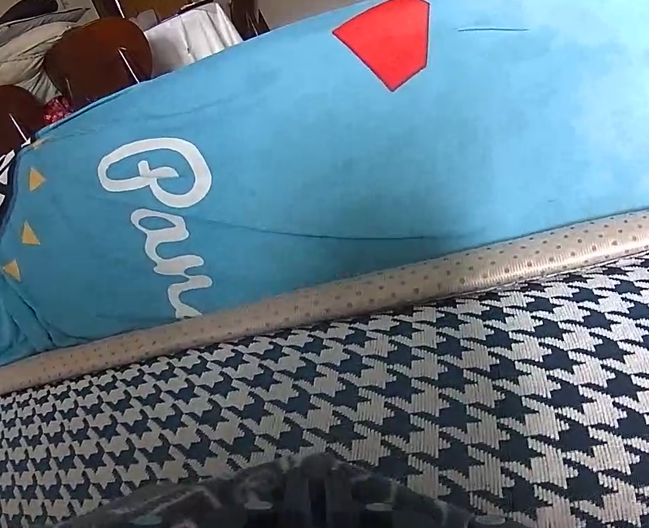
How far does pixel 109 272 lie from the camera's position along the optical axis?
349mm

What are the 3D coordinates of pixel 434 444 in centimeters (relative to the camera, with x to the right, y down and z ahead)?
(4.5, 7.1, 19.1)

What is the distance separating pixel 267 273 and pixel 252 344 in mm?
50

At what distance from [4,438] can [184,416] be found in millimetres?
173

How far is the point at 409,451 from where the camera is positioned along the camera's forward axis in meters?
0.19

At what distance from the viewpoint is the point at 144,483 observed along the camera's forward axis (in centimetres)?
22.4

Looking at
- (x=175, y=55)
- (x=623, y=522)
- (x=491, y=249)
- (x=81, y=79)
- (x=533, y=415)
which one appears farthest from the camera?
(x=175, y=55)

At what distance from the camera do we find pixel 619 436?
0.532 feet

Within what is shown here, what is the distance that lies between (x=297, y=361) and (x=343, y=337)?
2.8cm

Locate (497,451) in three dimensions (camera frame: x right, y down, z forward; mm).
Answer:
(67, 69, 178)

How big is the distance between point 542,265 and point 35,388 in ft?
1.24

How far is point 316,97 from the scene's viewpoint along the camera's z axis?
0.30 metres

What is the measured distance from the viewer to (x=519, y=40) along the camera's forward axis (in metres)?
0.27

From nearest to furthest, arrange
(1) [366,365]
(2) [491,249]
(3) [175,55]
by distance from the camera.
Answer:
(1) [366,365], (2) [491,249], (3) [175,55]

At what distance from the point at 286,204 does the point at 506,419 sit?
184 millimetres

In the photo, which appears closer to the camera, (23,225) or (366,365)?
(366,365)

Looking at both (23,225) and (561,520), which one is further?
(23,225)

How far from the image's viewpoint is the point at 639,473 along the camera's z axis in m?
0.15

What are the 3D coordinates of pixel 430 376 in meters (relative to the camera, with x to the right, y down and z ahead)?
(0.048, 0.050, 0.225)

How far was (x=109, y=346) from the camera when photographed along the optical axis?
1.126ft

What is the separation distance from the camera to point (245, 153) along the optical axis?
1.023ft

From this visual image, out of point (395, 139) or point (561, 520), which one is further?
point (395, 139)

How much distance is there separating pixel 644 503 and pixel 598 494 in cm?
1.8
